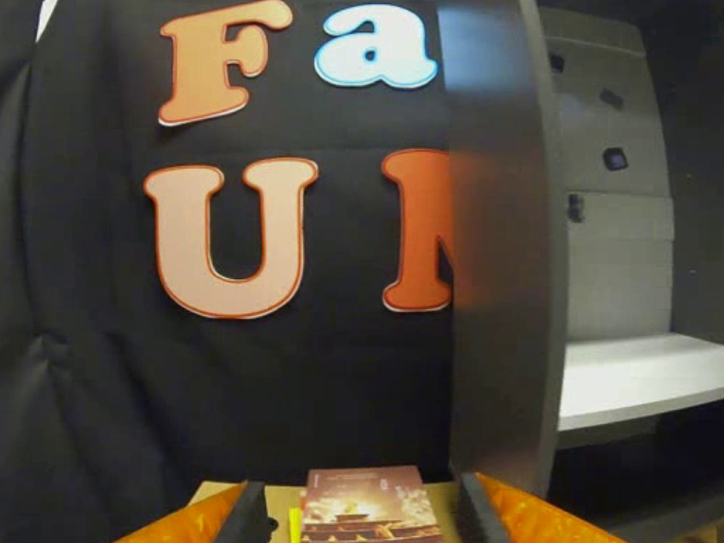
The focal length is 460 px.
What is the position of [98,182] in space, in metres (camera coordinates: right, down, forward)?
(-0.525, -0.205, 0.792)

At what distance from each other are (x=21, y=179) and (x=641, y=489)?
1.16 meters

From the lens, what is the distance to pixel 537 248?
353 mm

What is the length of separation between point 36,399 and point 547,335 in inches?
33.44

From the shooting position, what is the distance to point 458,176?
2.006 feet

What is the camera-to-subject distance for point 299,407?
31.93 inches

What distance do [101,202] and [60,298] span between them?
230 millimetres

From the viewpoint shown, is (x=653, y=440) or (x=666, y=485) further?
(x=653, y=440)

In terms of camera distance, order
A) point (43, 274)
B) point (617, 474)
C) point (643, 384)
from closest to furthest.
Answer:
point (643, 384) < point (617, 474) < point (43, 274)

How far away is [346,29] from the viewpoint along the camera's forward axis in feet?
2.69

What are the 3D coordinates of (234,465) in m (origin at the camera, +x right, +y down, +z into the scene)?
(-0.259, 0.442, 0.824)

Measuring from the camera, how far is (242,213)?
0.80 metres

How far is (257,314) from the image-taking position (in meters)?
0.81

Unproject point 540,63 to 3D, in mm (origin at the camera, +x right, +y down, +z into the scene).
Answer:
(144, -193, 317)

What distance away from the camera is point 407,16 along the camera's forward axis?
0.83m

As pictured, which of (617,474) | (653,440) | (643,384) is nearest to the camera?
(643,384)

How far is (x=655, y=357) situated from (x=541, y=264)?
29.9cm

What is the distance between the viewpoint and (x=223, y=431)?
820 mm

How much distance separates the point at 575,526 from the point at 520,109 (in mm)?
367

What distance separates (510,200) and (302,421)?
0.62m

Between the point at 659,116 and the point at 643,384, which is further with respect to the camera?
the point at 659,116

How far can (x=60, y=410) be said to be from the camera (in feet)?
2.33

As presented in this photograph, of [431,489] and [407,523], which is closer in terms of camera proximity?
[407,523]
